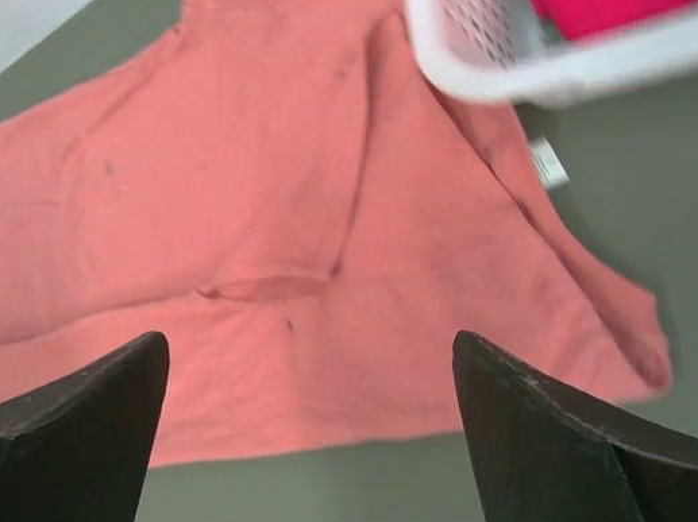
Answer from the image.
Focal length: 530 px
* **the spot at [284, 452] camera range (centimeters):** 33.5
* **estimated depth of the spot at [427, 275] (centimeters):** 31.3
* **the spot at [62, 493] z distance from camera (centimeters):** 8.5
